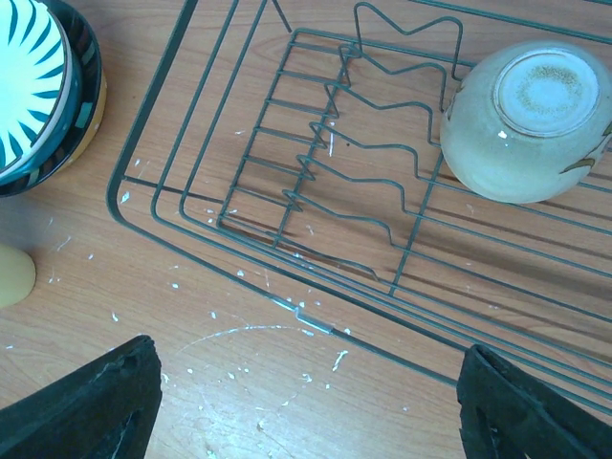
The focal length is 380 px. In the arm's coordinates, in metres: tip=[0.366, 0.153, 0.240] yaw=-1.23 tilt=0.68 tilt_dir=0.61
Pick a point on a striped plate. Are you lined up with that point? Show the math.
Striped plate: pixel (32, 40)
Spot straight below the gripper: (368, 310)
Gap right in the image ≈ -0.317 m
Gap up in the image ≈ 0.262 m
Image right, in the arm's axes = (cos(yaw), sin(yaw)) = (cos(-1.23), sin(-1.23)) = (0.334, -0.942)
Image up, in the arm's axes = (-sin(yaw), cos(yaw)) = (0.942, 0.334)
Move = gap right × image right + gap up × image up = -0.317 × (0.334, -0.942) + 0.262 × (0.942, 0.334) = (0.141, 0.386) m
New position = tip + move = (0.366, 0.153) + (0.141, 0.386) = (0.507, 0.539) m
Distance to move = √(0.141² + 0.386²) = 0.411 m
Lined up (within 0.02 m)? 0.411 ≥ 0.02, so no
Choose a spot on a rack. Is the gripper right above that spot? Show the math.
Rack: pixel (387, 257)
Spot straight below the gripper: (368, 310)
Gap right in the image ≈ 0.017 m
Gap up in the image ≈ 0.043 m
Image right, in the arm's axes = (cos(yaw), sin(yaw)) = (cos(-1.23), sin(-1.23)) = (0.334, -0.942)
Image up, in the arm's axes = (-sin(yaw), cos(yaw)) = (0.942, 0.334)
Move = gap right × image right + gap up × image up = 0.017 × (0.334, -0.942) + 0.043 × (0.942, 0.334) = (0.046, -0.002) m
New position = tip + move = (0.366, 0.153) + (0.046, -0.002) = (0.412, 0.151) m
Distance to move = √(0.046² + (-0.002)²) = 0.046 m
Lined up (within 0.02 m)? 0.046 ≥ 0.02, so no
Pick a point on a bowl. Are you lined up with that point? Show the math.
Bowl: pixel (526, 126)
Spot straight below the gripper: (368, 310)
Gap right in the image ≈ 0.105 m
Gap up in the image ≈ 0.113 m
Image right, in the arm's axes = (cos(yaw), sin(yaw)) = (cos(-1.23), sin(-1.23)) = (0.334, -0.942)
Image up, in the arm's axes = (-sin(yaw), cos(yaw)) = (0.942, 0.334)
Move = gap right × image right + gap up × image up = 0.105 × (0.334, -0.942) + 0.113 × (0.942, 0.334) = (0.142, -0.061) m
New position = tip + move = (0.366, 0.153) + (0.142, -0.061) = (0.508, 0.092) m
Distance to move = √(0.142² + (-0.061)²) = 0.155 m
Lined up (within 0.02 m)? 0.155 ≥ 0.02, so no
